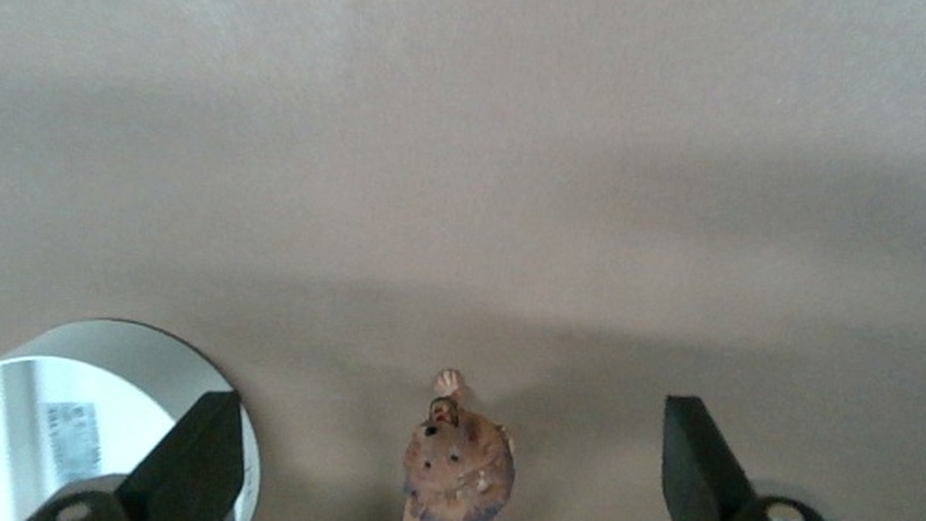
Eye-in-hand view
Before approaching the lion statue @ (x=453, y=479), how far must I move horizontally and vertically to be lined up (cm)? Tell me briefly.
Jog 0.2 cm to the left and 2.7 cm down.
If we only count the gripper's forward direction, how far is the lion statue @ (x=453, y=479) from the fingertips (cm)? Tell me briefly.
3.1 cm more.
